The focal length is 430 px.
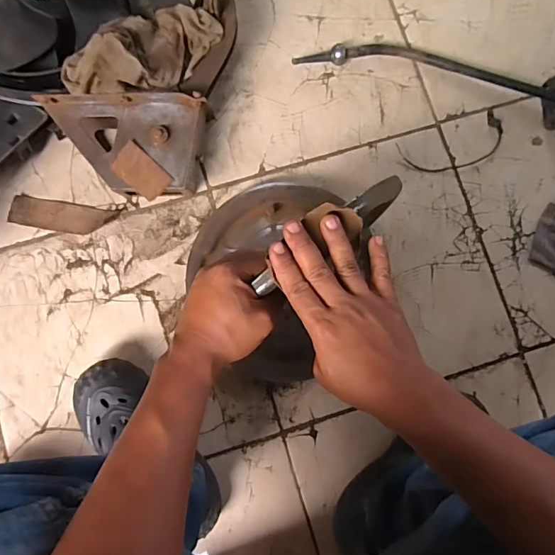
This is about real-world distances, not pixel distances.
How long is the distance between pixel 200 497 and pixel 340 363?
33.1 centimetres

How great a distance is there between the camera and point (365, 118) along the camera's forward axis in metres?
0.734

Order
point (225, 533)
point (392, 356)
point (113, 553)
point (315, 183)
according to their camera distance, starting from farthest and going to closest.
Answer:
point (315, 183)
point (225, 533)
point (392, 356)
point (113, 553)

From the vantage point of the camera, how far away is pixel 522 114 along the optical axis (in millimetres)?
729

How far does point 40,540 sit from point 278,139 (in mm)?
619

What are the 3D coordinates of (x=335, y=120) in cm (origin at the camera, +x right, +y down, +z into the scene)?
(9.9, -26.3, 73.2)

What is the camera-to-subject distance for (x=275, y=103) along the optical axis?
73.7cm

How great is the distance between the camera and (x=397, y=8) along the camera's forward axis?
0.750 metres

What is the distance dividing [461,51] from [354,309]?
62.6 centimetres

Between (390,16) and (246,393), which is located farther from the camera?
(390,16)

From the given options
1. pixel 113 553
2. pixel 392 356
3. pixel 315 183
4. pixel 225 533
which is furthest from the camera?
pixel 315 183

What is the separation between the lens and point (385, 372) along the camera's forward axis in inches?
12.66

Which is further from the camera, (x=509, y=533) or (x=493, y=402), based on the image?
(x=493, y=402)

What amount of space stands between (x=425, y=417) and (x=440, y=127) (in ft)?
1.892

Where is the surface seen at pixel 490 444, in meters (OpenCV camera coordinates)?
(0.144, 0.113, 0.285)

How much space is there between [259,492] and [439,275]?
0.439 meters

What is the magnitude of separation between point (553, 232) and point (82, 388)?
76.5 centimetres

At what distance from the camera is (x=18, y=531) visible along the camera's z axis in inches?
10.90

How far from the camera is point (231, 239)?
0.678m

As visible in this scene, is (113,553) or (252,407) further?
(252,407)

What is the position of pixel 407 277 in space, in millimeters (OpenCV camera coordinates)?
(212, 1, 701)

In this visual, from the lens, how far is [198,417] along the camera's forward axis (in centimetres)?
33.3

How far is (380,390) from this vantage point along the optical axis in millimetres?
320
